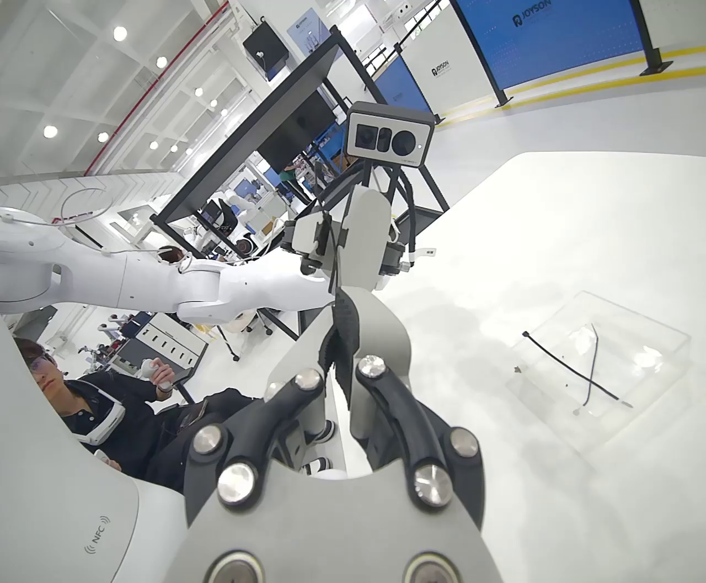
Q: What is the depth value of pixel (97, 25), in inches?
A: That's 86.0 in.
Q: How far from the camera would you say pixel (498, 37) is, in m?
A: Approximately 1.888 m.
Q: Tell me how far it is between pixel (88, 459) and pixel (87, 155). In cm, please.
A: Around 512.5 cm.
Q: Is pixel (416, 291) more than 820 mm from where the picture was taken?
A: Nope.
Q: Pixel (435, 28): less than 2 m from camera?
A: Nope.
